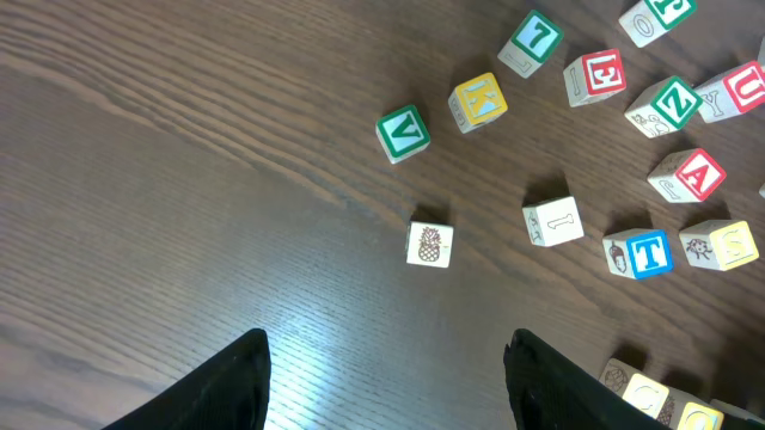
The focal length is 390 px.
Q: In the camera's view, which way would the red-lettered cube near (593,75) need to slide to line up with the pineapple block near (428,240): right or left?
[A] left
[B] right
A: A
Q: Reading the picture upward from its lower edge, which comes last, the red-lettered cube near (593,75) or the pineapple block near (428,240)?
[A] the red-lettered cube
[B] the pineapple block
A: A
